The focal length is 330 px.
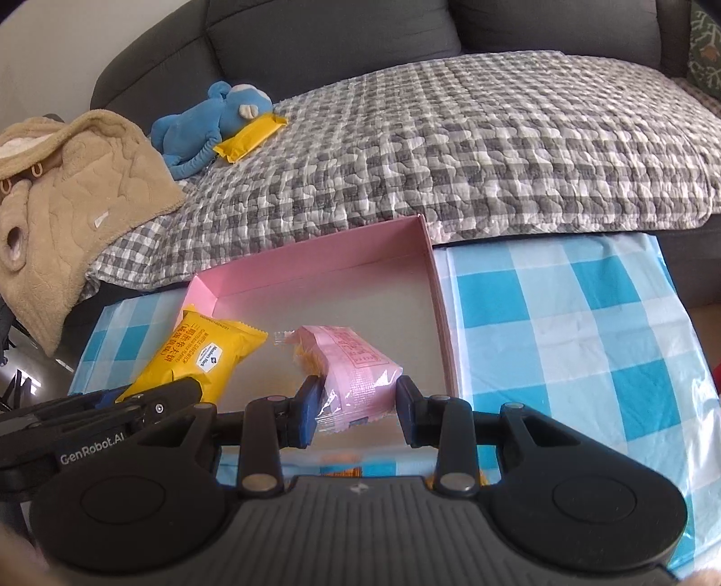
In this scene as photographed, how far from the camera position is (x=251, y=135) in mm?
498

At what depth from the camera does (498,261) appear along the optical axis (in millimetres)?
287

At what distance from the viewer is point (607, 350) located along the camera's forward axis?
0.204 metres

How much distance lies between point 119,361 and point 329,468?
0.343 m

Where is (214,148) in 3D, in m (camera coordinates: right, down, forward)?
(-0.251, -0.278, 0.504)

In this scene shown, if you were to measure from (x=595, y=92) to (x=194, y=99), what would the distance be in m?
0.876

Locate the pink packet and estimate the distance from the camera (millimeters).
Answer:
(349, 360), 137 millimeters

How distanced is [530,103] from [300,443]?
430 mm

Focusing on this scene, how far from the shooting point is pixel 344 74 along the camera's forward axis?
610 mm

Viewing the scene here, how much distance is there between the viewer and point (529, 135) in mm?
279

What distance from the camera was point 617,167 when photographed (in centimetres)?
24.5

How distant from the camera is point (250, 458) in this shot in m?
0.064

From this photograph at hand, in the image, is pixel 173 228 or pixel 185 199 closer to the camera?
pixel 173 228

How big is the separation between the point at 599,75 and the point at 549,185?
0.419 m

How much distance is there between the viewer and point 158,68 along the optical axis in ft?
2.107

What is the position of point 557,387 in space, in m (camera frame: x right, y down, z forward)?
(0.143, 0.058, 0.204)

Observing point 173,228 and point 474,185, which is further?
point 173,228

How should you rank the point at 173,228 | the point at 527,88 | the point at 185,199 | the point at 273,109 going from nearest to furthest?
the point at 527,88
the point at 173,228
the point at 185,199
the point at 273,109
